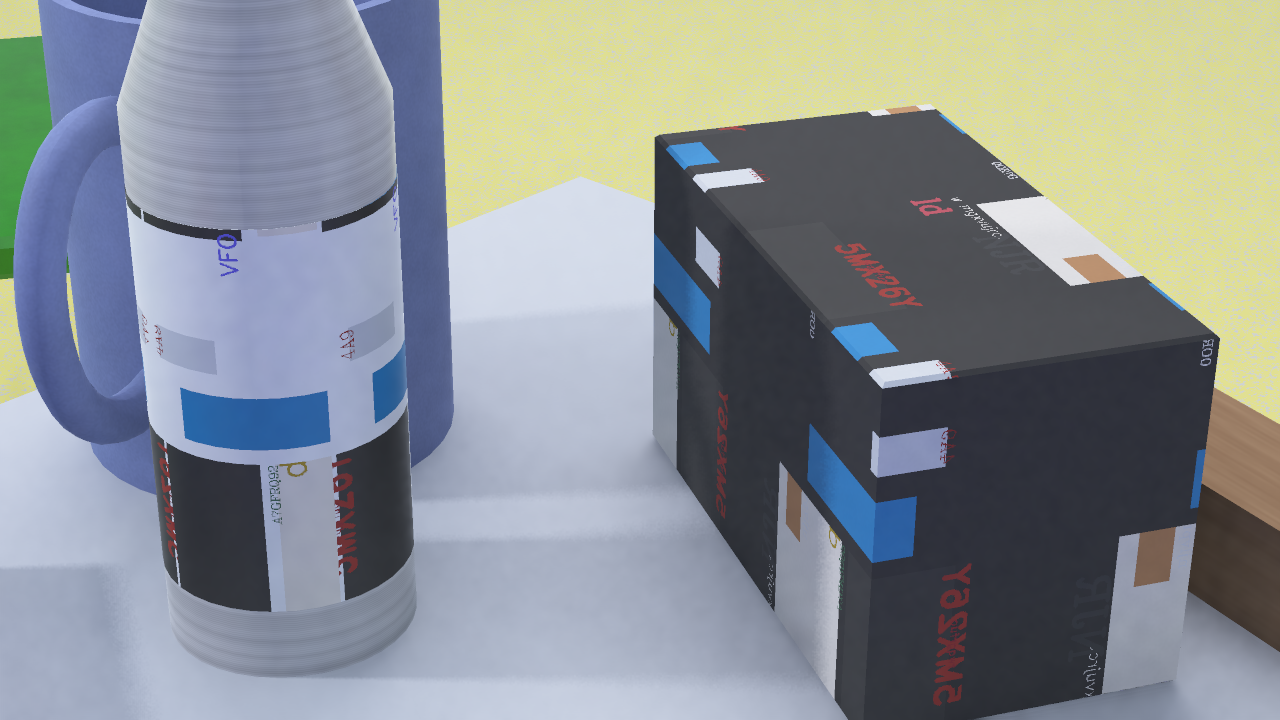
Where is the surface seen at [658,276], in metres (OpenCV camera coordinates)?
(0.004, -0.018, 0.510)

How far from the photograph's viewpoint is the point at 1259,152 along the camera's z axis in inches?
114.08

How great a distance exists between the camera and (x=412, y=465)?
20.40 inches

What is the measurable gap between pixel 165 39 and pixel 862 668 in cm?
16.7

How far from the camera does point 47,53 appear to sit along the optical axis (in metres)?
0.481

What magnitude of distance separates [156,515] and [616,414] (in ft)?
0.359

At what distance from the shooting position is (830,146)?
492mm

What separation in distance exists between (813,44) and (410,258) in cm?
281.3

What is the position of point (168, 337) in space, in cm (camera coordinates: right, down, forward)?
(-8.5, -0.4, 41.8)

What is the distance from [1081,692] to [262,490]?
158 millimetres

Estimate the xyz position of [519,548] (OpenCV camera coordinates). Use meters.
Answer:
(-0.025, 0.040, 0.487)

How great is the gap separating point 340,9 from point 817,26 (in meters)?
2.977

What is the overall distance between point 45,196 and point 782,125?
0.518 feet

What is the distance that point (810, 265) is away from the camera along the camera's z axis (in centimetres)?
43.7

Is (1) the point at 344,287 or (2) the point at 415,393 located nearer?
(1) the point at 344,287

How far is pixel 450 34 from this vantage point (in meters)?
3.297

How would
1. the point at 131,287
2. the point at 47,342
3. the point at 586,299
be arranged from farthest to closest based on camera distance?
the point at 586,299 → the point at 131,287 → the point at 47,342

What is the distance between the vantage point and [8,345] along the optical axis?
239.6cm

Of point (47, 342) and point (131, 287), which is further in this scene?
point (131, 287)

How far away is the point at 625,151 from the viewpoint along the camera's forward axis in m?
2.893

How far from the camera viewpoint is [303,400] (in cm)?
41.9

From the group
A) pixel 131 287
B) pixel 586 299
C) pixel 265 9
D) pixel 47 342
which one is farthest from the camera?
pixel 586 299
